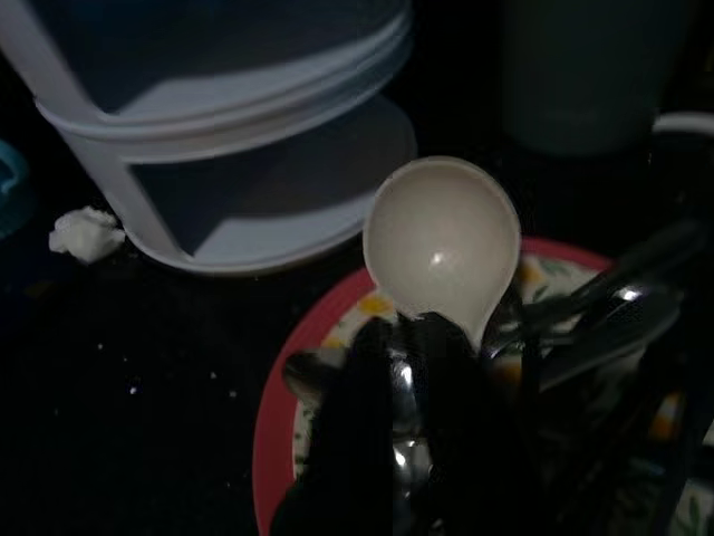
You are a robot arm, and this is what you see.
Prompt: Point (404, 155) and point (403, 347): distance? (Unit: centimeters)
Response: 24 cm

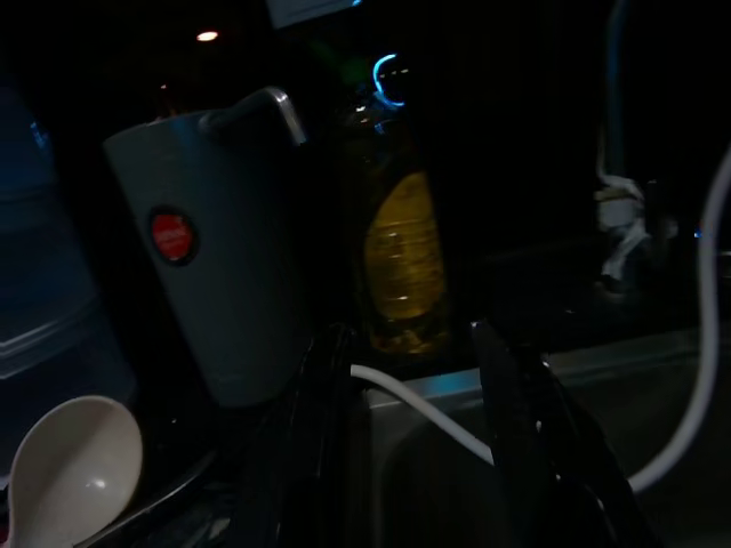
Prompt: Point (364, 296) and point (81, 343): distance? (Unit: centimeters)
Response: 24 cm

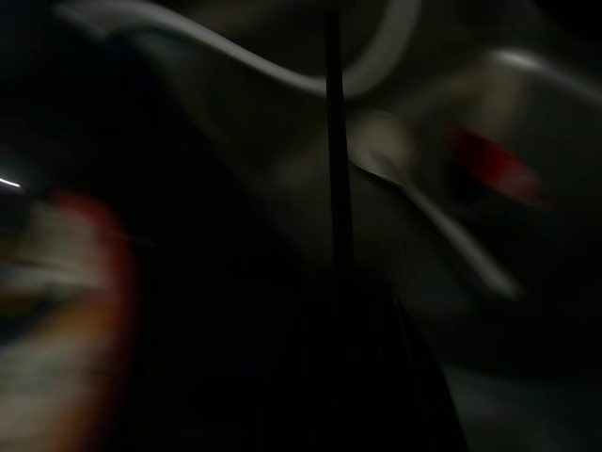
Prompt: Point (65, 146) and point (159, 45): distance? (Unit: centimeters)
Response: 12 cm

